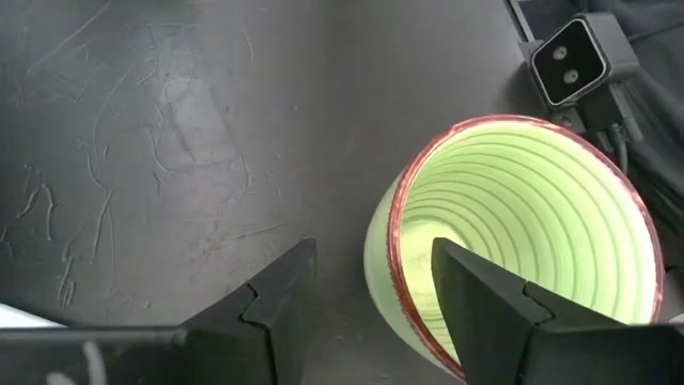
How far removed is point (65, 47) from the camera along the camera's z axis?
0.217 meters

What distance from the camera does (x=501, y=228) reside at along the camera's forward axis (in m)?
0.166

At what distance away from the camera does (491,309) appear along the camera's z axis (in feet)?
0.235

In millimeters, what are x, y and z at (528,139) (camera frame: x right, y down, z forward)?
(69, -21, 130)

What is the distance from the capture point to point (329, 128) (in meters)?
0.226

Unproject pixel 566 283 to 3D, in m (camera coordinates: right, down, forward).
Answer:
(0.089, 0.035, 0.138)

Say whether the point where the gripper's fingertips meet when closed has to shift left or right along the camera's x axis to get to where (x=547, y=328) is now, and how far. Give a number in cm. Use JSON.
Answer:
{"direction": "right", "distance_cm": 2.3}

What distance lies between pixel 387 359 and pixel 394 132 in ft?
0.461

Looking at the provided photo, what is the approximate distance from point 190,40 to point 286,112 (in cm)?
8.3

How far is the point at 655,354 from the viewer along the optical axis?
1.51 inches

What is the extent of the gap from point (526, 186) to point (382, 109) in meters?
0.116

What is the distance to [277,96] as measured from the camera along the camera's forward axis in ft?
0.746

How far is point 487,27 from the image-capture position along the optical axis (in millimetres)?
267

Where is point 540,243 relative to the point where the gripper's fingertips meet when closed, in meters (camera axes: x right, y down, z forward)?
(0.075, 0.001, 0.040)

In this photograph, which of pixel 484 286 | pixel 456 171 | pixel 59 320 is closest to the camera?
pixel 484 286

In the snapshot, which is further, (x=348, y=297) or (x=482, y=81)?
(x=482, y=81)

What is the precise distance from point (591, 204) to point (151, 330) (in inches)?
5.80

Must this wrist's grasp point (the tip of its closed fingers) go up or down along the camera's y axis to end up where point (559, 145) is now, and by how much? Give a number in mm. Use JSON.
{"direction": "up", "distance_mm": 38}

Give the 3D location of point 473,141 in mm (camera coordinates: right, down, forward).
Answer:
(49, -21, 132)

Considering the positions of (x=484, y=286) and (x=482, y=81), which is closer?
(x=484, y=286)

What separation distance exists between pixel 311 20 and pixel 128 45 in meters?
0.122

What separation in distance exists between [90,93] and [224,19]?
3.87 inches

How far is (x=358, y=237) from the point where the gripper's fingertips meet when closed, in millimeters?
100

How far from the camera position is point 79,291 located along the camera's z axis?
7.15 inches

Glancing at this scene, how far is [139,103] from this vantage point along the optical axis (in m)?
0.214

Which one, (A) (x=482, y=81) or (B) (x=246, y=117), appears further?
(A) (x=482, y=81)

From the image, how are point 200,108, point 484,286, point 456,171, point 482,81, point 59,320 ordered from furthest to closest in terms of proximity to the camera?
1. point 482,81
2. point 200,108
3. point 59,320
4. point 456,171
5. point 484,286
